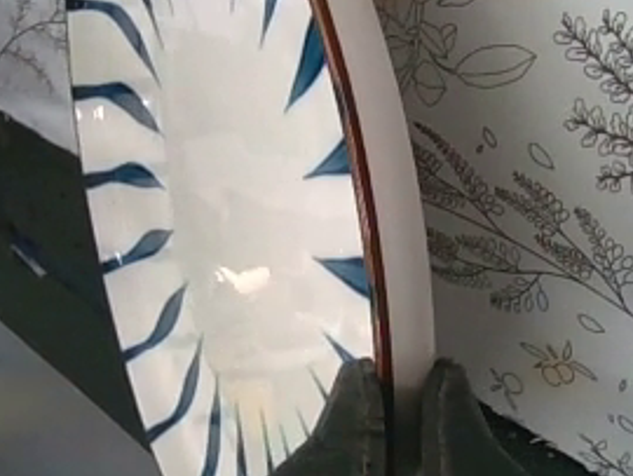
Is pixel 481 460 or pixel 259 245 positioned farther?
pixel 259 245

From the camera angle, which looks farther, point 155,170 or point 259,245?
point 155,170

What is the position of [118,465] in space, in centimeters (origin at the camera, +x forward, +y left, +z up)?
(41.7, 8.7, -10.1)

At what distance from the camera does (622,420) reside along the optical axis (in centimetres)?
19.0

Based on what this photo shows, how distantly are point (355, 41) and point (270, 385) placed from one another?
125 millimetres

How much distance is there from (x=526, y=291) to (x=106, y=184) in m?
0.14

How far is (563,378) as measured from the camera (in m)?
0.20

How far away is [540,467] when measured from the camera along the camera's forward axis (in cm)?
21.5

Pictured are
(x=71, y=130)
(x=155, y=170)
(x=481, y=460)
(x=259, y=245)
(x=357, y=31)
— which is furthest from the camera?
(x=71, y=130)

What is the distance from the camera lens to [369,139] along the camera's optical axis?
0.420ft

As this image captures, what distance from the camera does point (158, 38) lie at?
0.25 m

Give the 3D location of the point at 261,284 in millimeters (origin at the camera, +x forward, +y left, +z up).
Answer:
(234, 13, -12)

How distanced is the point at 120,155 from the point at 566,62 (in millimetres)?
152

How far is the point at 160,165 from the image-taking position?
10.53 inches

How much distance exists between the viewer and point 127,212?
0.29m

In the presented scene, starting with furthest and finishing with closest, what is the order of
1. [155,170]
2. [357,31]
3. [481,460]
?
[155,170] > [357,31] > [481,460]

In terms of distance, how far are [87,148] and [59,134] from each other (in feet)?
0.19

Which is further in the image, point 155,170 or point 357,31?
point 155,170

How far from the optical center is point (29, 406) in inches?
19.09

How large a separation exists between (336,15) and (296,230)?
0.281ft

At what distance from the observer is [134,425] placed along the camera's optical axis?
0.39m

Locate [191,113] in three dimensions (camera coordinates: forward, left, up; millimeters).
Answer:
(245, 32, 32)

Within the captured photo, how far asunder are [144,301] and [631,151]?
0.17 meters
